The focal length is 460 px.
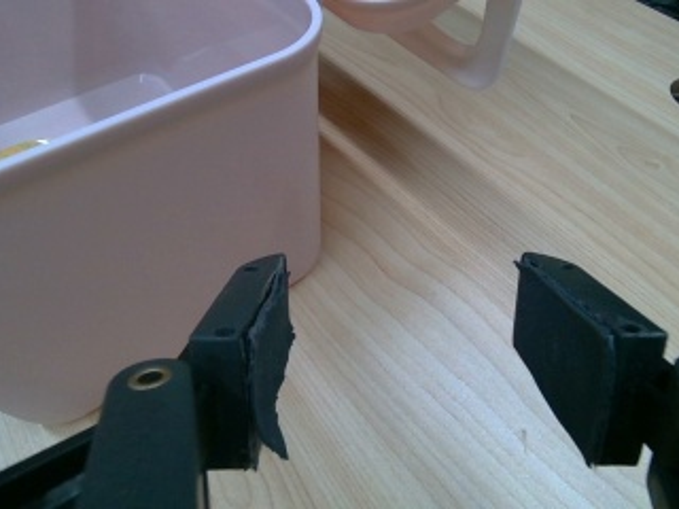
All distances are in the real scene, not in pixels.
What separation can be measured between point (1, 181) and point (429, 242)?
0.620 ft

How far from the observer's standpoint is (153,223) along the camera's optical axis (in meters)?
0.146

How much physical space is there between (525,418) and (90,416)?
18.6cm

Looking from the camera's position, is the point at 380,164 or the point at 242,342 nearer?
the point at 242,342

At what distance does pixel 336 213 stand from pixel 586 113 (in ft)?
0.642

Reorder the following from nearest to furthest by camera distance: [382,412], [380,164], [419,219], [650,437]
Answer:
1. [650,437]
2. [382,412]
3. [419,219]
4. [380,164]

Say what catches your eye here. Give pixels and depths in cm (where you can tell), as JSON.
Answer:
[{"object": "pink handle", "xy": [467, 51]}, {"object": "box wall", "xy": [109, 242], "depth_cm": 13.9}]

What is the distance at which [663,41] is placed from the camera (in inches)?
14.31

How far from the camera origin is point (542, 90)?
324 mm

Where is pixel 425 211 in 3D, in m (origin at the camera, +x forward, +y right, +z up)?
(0.261, 0.049, 0.025)

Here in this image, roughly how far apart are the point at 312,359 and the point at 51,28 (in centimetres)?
25.0

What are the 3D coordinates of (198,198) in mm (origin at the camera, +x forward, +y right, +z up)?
(151, -45, 18)

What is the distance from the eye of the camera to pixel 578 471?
183mm

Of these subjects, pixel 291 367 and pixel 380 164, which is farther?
pixel 380 164

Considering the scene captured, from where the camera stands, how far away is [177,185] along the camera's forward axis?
0.141 metres

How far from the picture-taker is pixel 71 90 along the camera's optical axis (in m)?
0.308

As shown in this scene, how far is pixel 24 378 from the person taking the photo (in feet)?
0.518

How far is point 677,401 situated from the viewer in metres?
0.061
